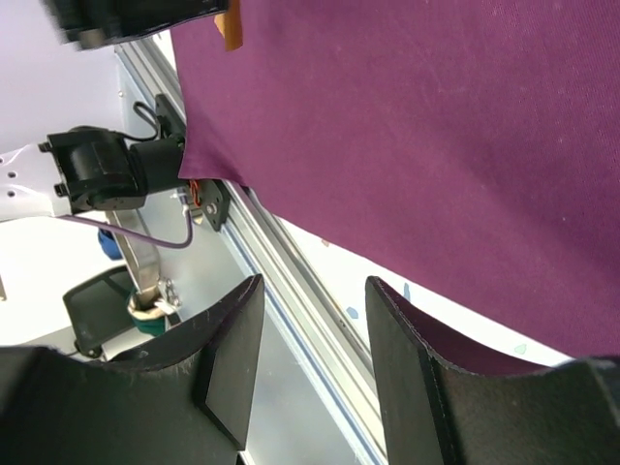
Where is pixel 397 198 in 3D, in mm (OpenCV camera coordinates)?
(48, -24, 227)

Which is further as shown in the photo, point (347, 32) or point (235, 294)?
point (347, 32)

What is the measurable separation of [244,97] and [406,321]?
0.29 m

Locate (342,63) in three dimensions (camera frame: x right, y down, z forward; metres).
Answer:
(0.015, -0.106, 0.229)

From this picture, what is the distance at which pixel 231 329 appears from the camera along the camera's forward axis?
0.09m

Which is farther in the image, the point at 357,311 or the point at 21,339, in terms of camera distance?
the point at 21,339

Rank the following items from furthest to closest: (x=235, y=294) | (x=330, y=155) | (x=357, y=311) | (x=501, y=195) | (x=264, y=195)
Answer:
1. (x=264, y=195)
2. (x=357, y=311)
3. (x=330, y=155)
4. (x=501, y=195)
5. (x=235, y=294)

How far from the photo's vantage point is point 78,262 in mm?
2260

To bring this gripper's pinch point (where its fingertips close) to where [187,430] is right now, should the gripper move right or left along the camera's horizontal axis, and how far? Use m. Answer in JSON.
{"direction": "left", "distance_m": 0.021}

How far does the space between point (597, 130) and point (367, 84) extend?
4.71 inches

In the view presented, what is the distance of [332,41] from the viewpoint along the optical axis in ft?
0.75

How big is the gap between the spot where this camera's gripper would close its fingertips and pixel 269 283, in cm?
26.9

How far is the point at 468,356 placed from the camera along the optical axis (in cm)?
7.4

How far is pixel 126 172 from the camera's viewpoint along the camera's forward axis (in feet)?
1.33

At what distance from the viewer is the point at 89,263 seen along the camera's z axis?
2.32 metres

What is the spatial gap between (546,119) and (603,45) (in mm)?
29

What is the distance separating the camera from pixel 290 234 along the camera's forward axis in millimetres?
354

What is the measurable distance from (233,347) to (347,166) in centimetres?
18.2

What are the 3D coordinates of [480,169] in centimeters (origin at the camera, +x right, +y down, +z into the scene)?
(7.7, -3.3, 18.0)

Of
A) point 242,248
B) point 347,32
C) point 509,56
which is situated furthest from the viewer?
point 242,248

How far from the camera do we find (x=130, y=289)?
2300 millimetres

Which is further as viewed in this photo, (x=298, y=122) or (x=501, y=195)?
(x=298, y=122)

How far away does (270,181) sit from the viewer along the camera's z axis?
34.3 centimetres

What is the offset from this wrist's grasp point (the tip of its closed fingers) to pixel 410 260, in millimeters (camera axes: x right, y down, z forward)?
(58, -5, 85)

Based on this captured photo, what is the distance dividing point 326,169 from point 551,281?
15.9cm

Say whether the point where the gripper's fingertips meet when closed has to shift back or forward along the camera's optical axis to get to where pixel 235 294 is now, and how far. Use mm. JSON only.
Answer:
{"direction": "back", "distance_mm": 30}

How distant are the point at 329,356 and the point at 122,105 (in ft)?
2.01
